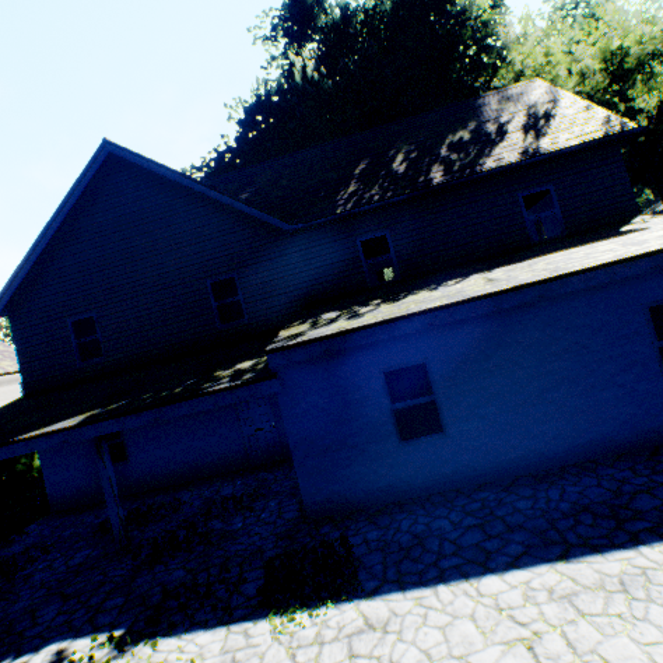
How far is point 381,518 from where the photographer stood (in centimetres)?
833

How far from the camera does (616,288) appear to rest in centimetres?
809

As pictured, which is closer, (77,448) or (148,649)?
(148,649)

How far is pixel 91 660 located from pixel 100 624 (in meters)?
0.97

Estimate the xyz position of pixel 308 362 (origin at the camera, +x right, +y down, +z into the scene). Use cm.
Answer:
(-45, 60, 901)

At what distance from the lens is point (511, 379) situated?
27.7 feet

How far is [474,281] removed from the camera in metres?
9.72

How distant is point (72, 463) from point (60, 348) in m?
3.82

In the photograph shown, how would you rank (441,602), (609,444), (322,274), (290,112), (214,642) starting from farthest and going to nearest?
1. (290,112)
2. (322,274)
3. (609,444)
4. (214,642)
5. (441,602)

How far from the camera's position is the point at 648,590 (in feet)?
15.9

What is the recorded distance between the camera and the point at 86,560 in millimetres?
10345

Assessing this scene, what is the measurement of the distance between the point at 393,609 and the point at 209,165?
32022 mm

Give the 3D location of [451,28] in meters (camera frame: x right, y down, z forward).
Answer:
(6.36, -16.15, 22.58)

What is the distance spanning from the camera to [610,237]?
10.4m

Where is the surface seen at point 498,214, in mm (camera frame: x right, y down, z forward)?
(5019, -3533, 13065)

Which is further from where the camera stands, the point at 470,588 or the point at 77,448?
the point at 77,448

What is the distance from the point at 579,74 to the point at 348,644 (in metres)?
23.9

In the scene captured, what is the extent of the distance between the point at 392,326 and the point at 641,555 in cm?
496

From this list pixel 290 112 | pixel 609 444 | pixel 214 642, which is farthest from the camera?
pixel 290 112

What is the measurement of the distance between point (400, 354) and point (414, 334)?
469 mm

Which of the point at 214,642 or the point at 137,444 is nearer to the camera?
the point at 214,642

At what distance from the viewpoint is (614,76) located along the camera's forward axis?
20061 mm

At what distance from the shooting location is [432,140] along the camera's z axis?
1565 cm
